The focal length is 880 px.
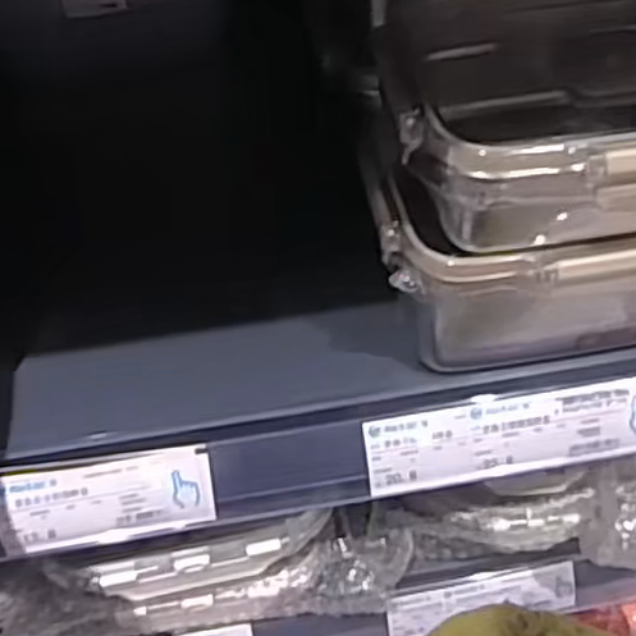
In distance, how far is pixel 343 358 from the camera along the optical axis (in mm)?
439

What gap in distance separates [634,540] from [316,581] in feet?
0.630

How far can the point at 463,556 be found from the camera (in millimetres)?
588

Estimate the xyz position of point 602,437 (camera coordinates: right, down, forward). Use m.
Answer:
(0.140, 0.059, 0.430)

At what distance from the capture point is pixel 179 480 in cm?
40.7

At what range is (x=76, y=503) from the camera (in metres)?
0.402

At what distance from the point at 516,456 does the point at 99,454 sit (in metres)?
0.200

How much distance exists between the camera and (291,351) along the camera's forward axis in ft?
1.470

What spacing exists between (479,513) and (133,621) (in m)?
0.223

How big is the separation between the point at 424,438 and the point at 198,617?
21.4cm

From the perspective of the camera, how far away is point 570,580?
1.977 feet

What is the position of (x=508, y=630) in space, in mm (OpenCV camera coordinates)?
(92, 150, 411)

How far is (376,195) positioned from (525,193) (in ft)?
0.276

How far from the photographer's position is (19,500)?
1.311 ft

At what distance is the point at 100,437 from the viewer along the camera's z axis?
418mm

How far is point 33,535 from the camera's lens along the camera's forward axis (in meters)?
0.403

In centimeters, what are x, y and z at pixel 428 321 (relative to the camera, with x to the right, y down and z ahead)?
(5.1, 0.3, 40.7)
